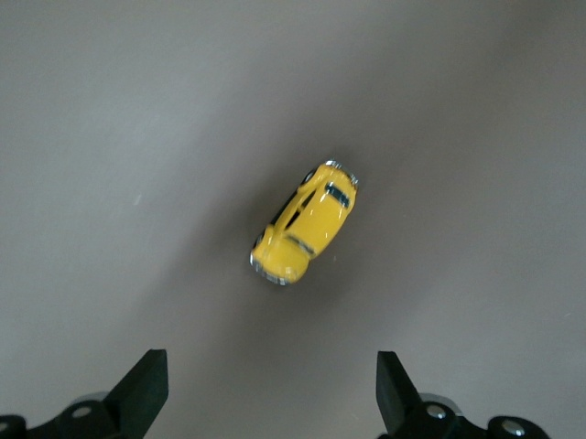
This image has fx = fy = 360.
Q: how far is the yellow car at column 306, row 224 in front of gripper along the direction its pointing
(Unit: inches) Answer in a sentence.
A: Projected onto the approach axis, the distance from the fingertips to the yellow car at column 306, row 224 comes to 4.8 in.
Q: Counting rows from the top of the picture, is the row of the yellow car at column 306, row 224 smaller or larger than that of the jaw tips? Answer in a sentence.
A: The row number is smaller for the yellow car at column 306, row 224.
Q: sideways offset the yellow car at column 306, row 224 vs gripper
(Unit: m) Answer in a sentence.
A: Taken left-right from the claw, the yellow car at column 306, row 224 is located 0.018 m right.
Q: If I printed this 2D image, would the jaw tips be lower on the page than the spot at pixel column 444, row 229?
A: Yes.
